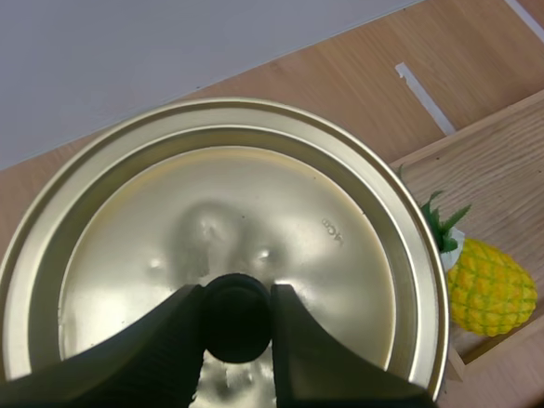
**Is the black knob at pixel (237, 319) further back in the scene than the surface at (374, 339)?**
Nope

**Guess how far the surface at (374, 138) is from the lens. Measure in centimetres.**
32.9

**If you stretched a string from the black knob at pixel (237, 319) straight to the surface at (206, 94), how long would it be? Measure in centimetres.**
26.3

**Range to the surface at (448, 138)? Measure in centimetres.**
30.7

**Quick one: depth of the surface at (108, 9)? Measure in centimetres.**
35.7

